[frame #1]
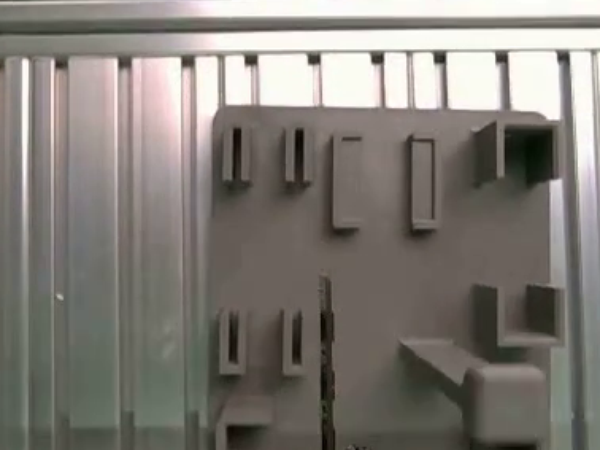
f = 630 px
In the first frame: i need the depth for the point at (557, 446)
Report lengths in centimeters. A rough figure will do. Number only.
39

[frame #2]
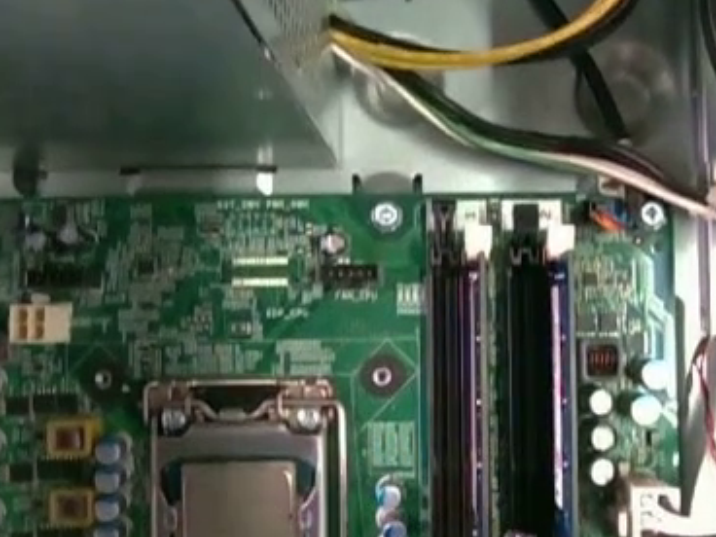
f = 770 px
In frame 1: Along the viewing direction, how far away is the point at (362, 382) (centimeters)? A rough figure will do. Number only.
38

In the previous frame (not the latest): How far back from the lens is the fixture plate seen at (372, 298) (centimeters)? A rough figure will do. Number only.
38

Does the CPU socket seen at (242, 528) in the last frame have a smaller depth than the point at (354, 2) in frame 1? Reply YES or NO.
YES

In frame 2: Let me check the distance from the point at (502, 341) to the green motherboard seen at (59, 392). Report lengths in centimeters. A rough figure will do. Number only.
12

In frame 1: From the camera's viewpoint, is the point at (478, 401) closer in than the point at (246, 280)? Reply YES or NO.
YES

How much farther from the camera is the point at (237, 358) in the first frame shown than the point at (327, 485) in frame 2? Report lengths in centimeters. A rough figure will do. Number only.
15

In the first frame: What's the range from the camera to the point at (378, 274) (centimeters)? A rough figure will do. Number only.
38

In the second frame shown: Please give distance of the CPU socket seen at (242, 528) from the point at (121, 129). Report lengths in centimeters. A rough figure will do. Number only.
10

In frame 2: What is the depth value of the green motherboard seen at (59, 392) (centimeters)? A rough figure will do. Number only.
22

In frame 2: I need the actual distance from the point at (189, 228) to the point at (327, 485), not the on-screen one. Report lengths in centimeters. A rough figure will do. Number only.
8

